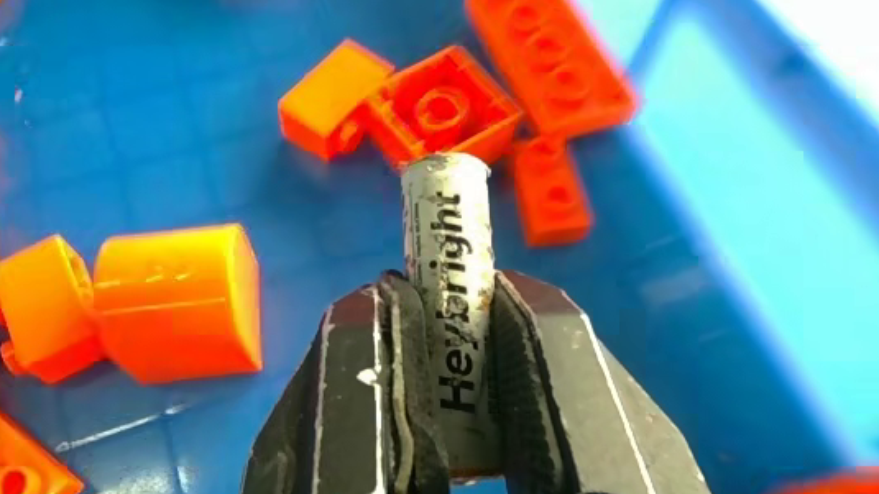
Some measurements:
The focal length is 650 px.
In the image, the orange block at (176, 294) is, relative to the silver-grey battery at (451, 263), on the left.
Pushing the orange block at (176, 294) to the silver-grey battery at (451, 263) moves it, in depth from the camera, closer
